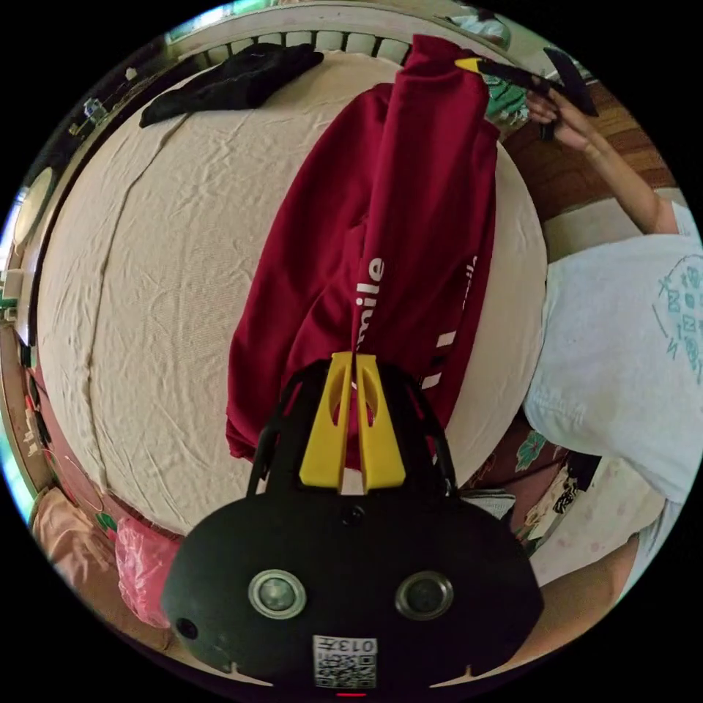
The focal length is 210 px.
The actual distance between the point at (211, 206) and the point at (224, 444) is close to 32.2 centimetres.
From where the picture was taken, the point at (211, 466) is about 22.8 centimetres away.
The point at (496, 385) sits 30.3 centimetres from the camera.
